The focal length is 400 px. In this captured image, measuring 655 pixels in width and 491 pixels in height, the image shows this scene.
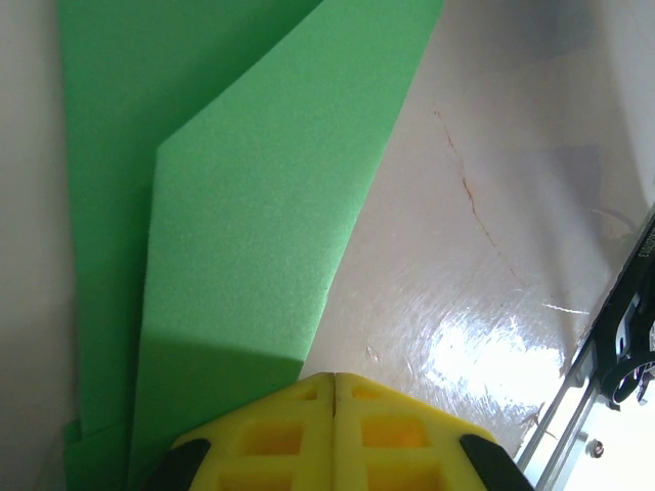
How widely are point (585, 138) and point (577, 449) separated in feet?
0.561

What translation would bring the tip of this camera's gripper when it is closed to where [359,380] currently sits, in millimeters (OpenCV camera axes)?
(5, -6, -8)

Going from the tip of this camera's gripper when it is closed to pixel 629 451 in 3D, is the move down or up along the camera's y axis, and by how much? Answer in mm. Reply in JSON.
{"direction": "down", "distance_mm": 126}

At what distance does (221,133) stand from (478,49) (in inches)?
3.60

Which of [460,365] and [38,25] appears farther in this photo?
[460,365]

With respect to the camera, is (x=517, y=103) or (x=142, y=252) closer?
(x=142, y=252)

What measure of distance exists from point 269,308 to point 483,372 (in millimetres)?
97

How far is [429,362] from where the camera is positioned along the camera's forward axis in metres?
0.122

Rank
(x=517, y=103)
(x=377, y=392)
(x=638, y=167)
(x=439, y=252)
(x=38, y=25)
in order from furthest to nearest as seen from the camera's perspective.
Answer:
(x=638, y=167), (x=517, y=103), (x=439, y=252), (x=377, y=392), (x=38, y=25)

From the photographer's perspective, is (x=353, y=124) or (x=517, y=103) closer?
(x=353, y=124)

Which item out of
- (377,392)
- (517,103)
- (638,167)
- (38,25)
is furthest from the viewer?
(638,167)

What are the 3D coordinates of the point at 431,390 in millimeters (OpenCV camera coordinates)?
(32, 45, 124)

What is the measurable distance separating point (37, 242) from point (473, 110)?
0.385 feet

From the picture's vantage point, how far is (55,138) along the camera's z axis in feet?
0.185

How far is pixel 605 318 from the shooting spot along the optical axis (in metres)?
0.230

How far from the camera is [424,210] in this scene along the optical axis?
113 mm

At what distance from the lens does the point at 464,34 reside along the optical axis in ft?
0.385

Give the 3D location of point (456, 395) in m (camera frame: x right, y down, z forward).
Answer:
(0.043, 0.051, 0.134)

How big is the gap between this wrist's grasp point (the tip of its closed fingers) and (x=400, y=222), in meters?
0.046

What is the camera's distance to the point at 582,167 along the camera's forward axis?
18.9cm

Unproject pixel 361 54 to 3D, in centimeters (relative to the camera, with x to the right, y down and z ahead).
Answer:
(0.8, -4.4, 9.3)

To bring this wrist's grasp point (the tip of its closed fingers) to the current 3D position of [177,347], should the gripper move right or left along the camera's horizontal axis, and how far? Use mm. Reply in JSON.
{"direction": "left", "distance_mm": 29}

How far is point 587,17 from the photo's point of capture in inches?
6.93

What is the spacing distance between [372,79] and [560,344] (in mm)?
166

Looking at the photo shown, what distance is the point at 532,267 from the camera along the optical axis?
164 millimetres

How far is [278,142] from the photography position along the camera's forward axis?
0.082 m
